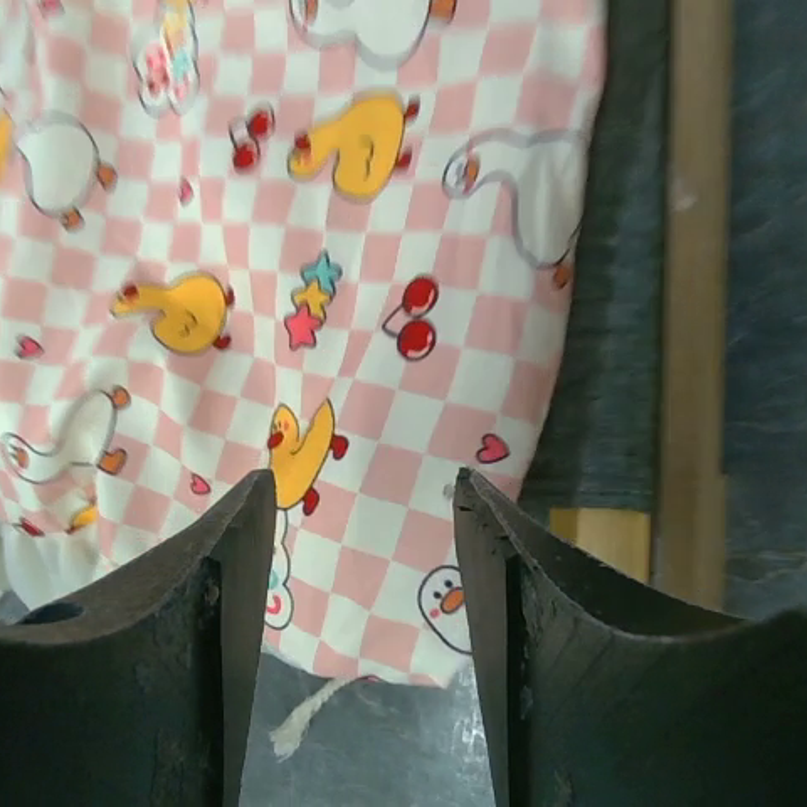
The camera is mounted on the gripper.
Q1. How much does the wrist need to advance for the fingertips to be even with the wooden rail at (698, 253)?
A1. 53 mm.

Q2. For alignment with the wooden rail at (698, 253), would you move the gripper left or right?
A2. Right.

